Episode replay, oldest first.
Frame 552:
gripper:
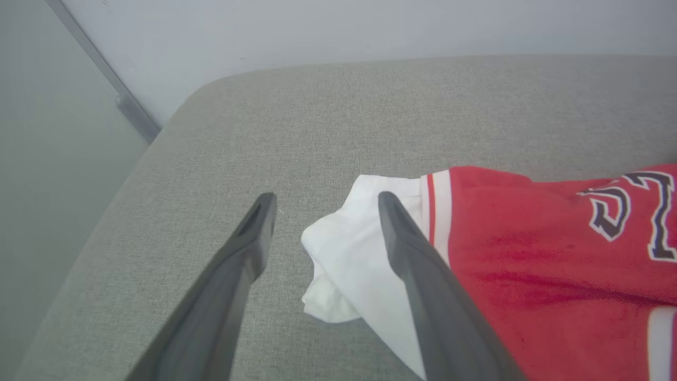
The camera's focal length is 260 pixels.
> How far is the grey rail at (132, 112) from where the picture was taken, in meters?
0.670
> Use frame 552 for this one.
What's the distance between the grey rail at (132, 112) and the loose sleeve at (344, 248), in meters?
0.784
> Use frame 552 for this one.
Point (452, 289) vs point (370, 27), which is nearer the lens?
point (452, 289)
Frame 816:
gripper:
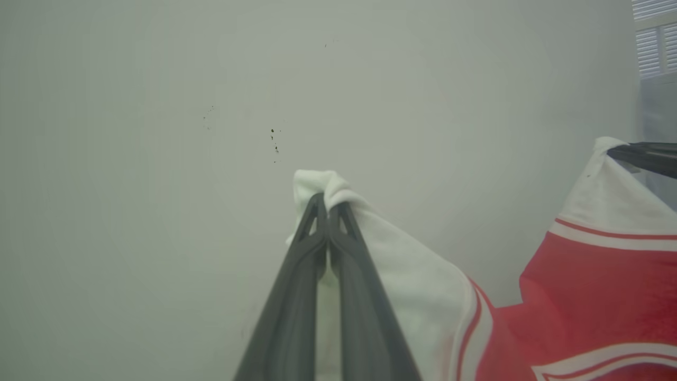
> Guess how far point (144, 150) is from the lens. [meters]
0.335
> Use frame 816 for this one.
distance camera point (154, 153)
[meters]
0.339
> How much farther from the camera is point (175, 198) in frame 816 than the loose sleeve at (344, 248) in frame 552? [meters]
0.179
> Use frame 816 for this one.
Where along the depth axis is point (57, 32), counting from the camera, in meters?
0.318
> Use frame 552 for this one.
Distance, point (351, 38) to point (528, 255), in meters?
0.500
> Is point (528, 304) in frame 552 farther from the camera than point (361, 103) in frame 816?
no
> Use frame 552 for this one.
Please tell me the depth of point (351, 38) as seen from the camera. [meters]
0.512
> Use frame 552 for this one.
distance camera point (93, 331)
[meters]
0.184
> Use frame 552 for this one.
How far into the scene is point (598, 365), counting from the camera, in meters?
0.114
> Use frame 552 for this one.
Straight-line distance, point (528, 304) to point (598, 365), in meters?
0.038
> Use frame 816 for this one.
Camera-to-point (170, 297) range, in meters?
0.342
